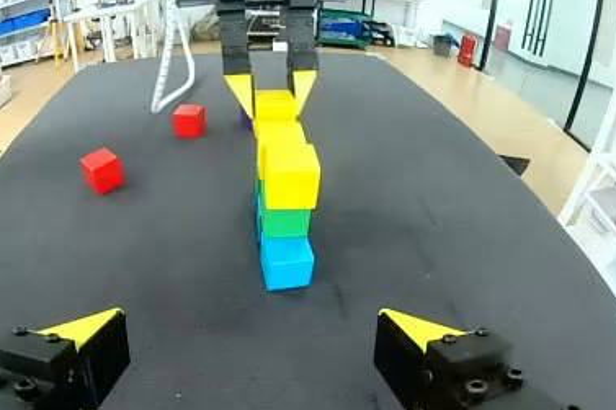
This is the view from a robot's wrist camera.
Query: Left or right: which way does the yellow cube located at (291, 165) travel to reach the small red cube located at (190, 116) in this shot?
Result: left
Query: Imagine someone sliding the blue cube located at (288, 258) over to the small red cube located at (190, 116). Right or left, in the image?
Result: left
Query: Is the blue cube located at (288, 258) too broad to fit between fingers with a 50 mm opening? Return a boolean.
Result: False
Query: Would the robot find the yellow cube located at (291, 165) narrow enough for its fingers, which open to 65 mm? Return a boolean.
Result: True
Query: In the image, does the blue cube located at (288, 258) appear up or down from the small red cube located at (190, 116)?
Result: down
